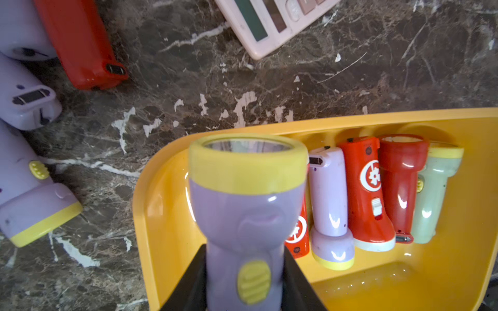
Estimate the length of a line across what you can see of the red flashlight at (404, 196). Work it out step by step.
True size: about 12.2 cm
Opposite edges: (404, 134), (404, 243)
Size in the image = 243 - 134 = 109 px
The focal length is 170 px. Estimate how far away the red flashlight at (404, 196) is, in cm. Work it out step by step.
Distance from the camera = focal length * true size / size in the image = 170 * 12.2 / 109 = 19.0 cm
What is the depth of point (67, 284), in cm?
19.3
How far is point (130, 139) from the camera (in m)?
0.175
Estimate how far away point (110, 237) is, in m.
0.191
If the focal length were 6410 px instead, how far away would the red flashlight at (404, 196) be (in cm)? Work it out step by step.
Distance from the camera = focal length * true size / size in the image = 6410 * 12.2 / 109 = 717.4 cm
